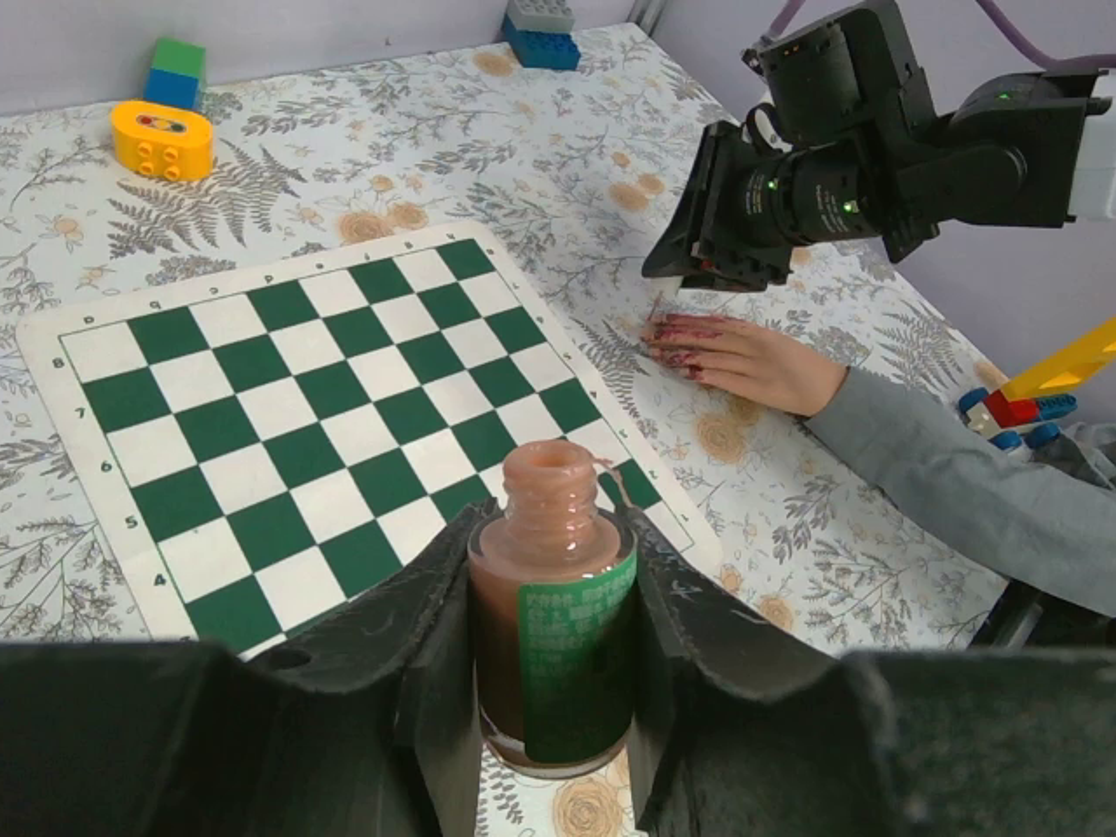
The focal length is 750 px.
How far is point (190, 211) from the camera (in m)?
0.520
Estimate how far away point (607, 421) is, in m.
0.547
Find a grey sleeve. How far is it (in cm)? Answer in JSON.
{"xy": [1057, 532], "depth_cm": 56.8}
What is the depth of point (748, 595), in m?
0.509
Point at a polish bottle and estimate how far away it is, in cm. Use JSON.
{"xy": [553, 567], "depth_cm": 10.6}
